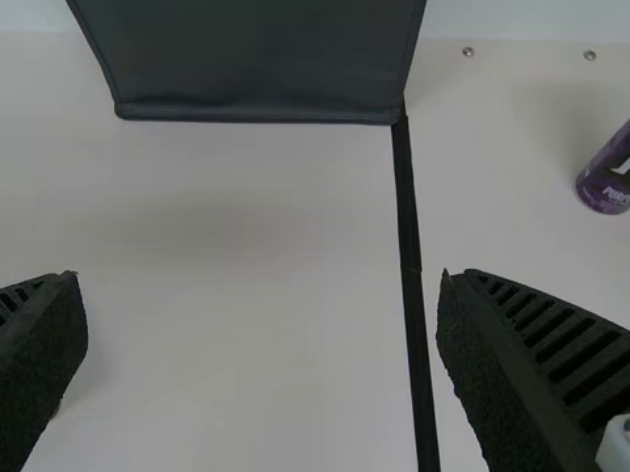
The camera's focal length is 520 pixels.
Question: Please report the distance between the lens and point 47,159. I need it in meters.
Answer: Roughly 0.509 m.

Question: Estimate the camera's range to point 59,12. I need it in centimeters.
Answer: 56.8 cm, roughly.

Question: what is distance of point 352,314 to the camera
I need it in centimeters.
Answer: I'd estimate 45.2 cm.

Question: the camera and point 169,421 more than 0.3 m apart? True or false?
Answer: true

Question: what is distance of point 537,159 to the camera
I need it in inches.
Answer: Its depth is about 21.1 in.

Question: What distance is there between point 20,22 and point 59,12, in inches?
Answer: About 2.0 in, straight-line.

